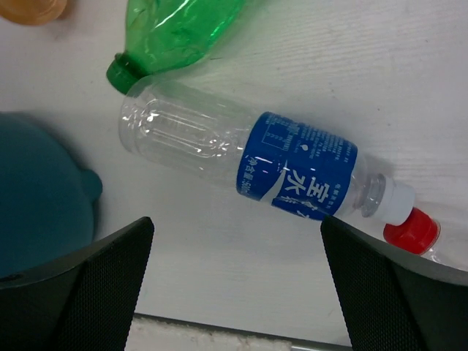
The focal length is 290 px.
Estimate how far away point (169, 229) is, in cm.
29.6
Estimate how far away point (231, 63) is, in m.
0.230
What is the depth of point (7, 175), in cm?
21.0
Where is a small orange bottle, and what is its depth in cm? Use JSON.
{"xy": [31, 12], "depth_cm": 22.2}
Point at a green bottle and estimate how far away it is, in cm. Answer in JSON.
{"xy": [171, 33], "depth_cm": 19.7}
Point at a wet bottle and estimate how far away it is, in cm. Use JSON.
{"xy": [283, 162], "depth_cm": 18.0}
